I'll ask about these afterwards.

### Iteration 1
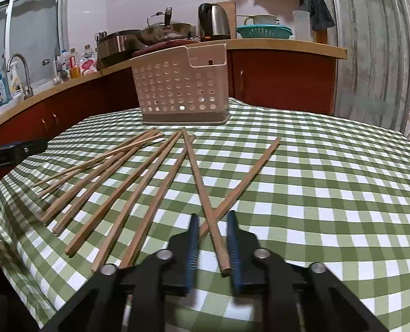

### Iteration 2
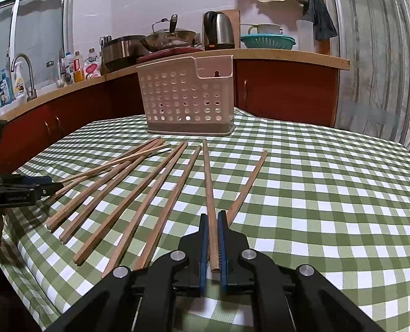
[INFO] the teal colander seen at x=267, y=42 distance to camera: 71 cm
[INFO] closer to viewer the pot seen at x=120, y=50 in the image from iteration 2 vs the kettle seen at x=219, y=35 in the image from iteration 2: The kettle
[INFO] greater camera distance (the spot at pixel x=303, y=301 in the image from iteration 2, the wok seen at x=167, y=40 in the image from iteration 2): The wok seen at x=167, y=40 in the image from iteration 2
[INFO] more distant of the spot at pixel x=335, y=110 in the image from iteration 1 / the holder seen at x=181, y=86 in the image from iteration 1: The spot at pixel x=335, y=110 in the image from iteration 1
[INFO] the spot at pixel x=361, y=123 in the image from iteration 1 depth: 29 cm
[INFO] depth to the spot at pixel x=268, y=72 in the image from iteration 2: 56 cm
